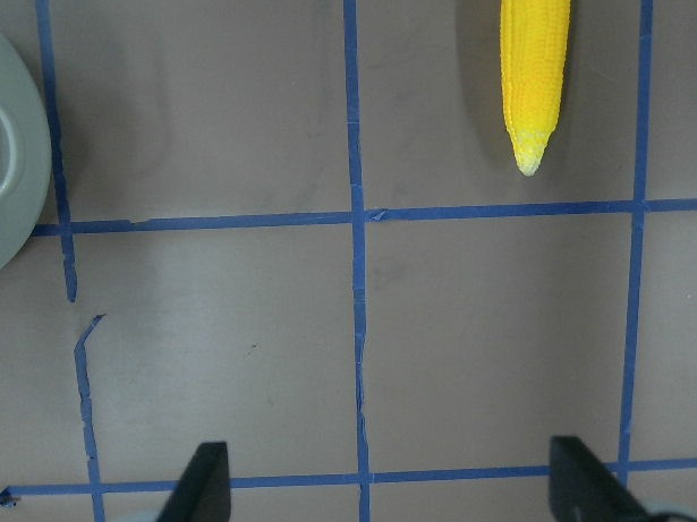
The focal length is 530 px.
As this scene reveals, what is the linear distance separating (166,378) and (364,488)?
204 mm

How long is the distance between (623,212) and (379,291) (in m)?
0.215

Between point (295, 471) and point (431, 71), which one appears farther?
point (295, 471)

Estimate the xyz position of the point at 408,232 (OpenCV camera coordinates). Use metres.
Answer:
(0.050, -0.024, 0.440)

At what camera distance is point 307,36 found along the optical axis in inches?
16.27

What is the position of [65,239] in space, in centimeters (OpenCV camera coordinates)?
(-23.5, -1.8, 43.6)

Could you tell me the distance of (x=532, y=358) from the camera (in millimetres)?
461

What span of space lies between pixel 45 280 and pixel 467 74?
15.26 inches

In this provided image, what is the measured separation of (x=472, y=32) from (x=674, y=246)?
0.813 feet

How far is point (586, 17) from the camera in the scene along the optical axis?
1.361 feet

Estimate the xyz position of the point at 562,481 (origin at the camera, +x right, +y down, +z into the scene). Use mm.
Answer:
(52, 54, 129)

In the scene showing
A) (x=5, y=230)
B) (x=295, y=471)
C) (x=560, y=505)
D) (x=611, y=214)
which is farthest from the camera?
(x=295, y=471)

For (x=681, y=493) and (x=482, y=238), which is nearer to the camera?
(x=482, y=238)

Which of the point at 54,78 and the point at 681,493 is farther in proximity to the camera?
the point at 681,493

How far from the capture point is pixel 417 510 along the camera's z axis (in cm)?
48.3

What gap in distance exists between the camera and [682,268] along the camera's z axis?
0.450 meters

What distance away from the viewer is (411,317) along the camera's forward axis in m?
0.453

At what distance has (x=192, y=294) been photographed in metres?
0.446

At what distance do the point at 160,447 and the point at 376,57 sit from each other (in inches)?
15.07

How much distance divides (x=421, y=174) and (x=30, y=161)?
297mm

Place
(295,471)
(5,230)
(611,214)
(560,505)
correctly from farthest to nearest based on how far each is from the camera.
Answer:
1. (295,471)
2. (611,214)
3. (5,230)
4. (560,505)

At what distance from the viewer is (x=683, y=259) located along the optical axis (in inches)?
17.66

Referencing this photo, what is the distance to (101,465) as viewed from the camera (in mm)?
470
